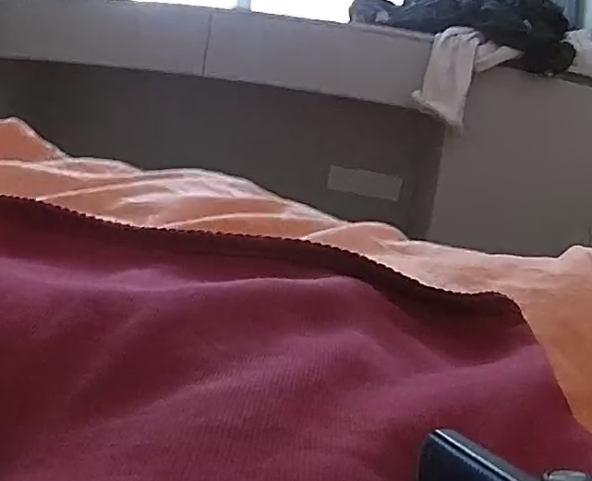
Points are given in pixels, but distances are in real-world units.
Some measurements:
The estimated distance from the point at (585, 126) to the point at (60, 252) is 1.8 m.
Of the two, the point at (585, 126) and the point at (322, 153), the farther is the point at (322, 153).
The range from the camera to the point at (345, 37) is 1.8 m.
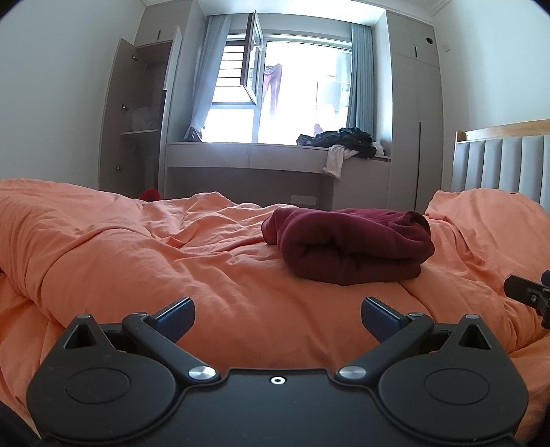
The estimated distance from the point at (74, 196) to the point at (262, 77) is 2.4 m.
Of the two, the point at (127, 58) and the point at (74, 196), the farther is the point at (127, 58).
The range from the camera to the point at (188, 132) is 2.1 m.
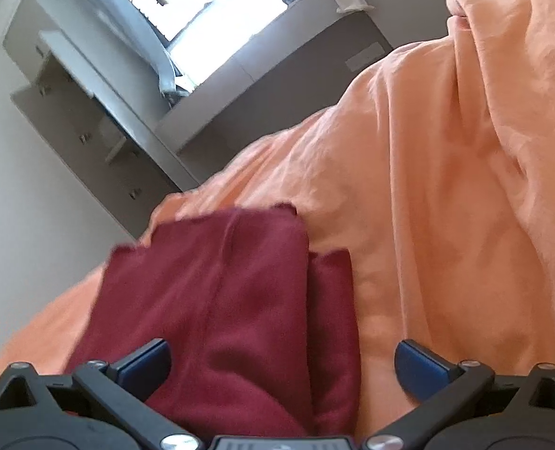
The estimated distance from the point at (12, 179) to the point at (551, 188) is 2.4 m.
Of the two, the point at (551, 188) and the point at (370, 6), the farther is the point at (370, 6).
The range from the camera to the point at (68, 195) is 2.0 m.
